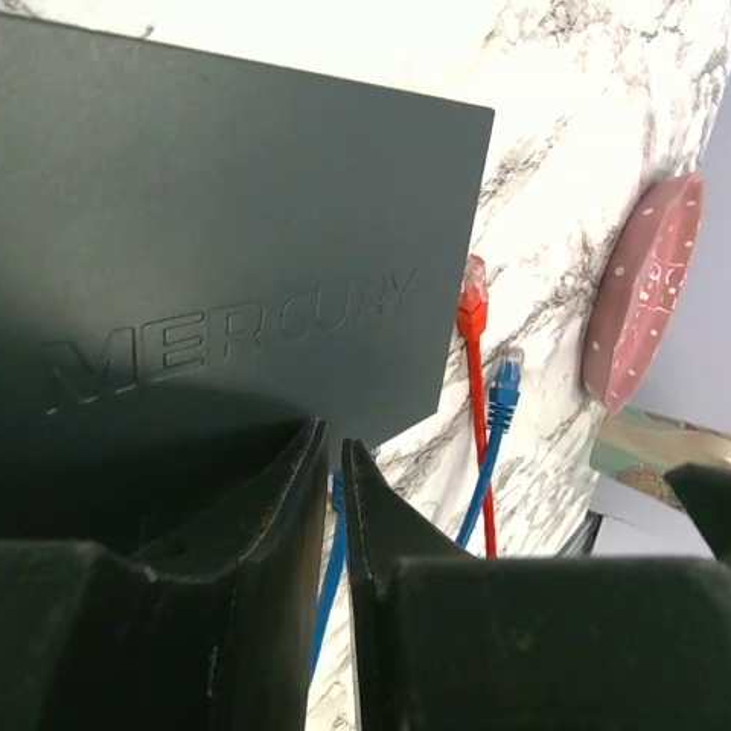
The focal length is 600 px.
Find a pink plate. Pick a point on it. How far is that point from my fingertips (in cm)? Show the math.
Where the fingertips would meet: pixel (324, 448), depth ~ 14.9 cm
Pink plate: pixel (648, 262), depth ~ 40.6 cm
Ahead = object depth - fingertip depth = 40.6 - 14.9 = 25.7 cm
Right of the fingertips ~ 21.1 cm
Down from the fingertips ~ -9.4 cm
Total distance = sqrt(ahead**2 + right**2 + down**2) = sqrt(25.7**2 + 21.1**2 + (-9.4)**2) = 34.6 cm
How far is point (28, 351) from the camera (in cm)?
8.8
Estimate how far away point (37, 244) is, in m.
0.084
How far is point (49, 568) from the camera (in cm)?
3.4
